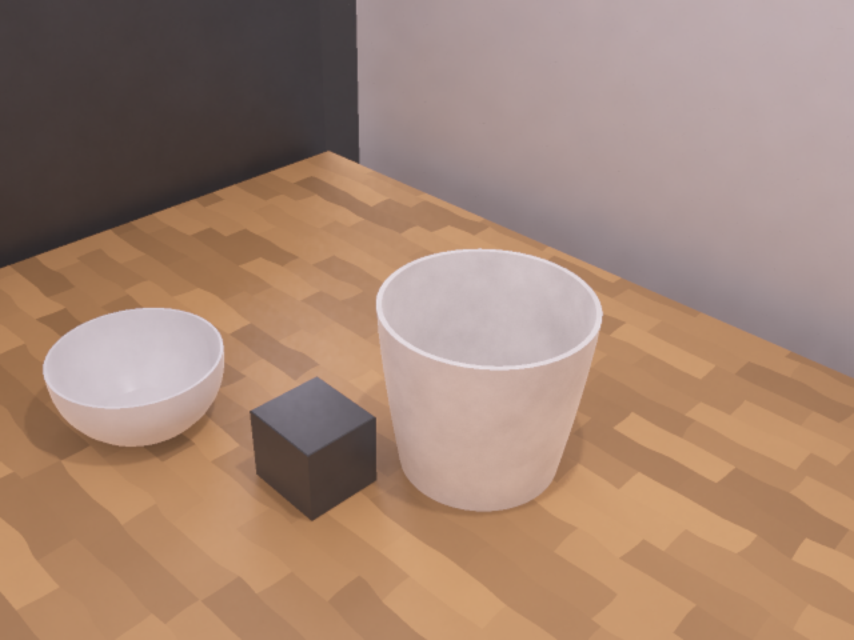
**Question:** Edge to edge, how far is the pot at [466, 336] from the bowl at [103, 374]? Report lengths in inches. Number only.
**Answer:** 5.5

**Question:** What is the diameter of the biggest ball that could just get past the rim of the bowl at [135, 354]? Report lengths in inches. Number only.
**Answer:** 5.4

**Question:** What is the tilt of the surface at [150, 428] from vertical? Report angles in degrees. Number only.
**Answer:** 16

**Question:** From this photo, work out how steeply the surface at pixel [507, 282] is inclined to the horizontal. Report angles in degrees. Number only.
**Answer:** 85

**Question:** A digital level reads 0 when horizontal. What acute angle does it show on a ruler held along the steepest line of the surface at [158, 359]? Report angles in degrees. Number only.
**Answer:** 54

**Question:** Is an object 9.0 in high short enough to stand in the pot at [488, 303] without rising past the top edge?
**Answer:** no

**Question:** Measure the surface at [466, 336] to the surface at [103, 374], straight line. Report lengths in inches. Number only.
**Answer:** 12.6

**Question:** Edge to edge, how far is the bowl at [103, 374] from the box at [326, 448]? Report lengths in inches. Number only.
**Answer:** 2.2

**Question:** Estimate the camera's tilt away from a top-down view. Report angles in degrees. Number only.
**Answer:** 57

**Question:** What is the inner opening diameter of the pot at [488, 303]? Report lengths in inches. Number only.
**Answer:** 6.2

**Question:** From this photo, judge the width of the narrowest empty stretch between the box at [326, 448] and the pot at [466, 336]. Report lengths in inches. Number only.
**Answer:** 0.6

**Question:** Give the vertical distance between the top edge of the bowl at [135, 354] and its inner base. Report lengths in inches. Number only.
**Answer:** 2.5

